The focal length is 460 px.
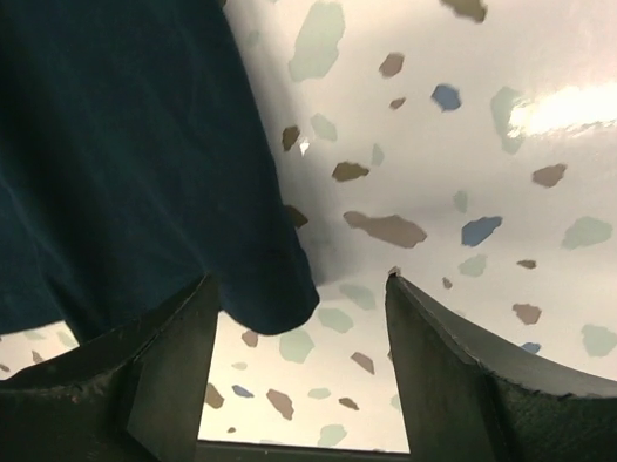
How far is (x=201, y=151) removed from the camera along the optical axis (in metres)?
0.173

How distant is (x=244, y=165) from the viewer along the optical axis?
0.564 ft

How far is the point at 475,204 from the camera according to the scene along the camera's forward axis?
0.534 feet

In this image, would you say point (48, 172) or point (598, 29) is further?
point (48, 172)

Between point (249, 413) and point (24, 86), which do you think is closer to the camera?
point (24, 86)

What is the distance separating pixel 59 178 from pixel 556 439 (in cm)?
20.4

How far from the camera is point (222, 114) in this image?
0.166 m

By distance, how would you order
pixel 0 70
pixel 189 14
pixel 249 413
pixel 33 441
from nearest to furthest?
pixel 33 441
pixel 189 14
pixel 0 70
pixel 249 413

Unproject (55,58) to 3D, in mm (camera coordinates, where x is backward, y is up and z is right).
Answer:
(-176, 67, -98)

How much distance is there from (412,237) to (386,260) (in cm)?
1.5

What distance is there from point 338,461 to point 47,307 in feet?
0.567

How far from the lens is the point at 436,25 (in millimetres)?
141

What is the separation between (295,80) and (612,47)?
0.096 metres

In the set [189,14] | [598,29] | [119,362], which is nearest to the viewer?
[119,362]

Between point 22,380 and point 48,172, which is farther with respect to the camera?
point 48,172

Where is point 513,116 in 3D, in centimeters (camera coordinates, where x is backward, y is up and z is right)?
(-14.7, 3.6, 6.5)

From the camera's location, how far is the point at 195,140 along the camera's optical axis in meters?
0.172

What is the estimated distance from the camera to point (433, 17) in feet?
0.460

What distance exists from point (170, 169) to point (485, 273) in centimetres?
12.7

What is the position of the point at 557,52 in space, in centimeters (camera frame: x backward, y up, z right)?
(-13.6, 5.3, 7.4)

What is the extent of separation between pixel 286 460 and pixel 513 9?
23.5 cm

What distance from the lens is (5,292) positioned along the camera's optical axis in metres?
0.239

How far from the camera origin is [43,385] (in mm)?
62
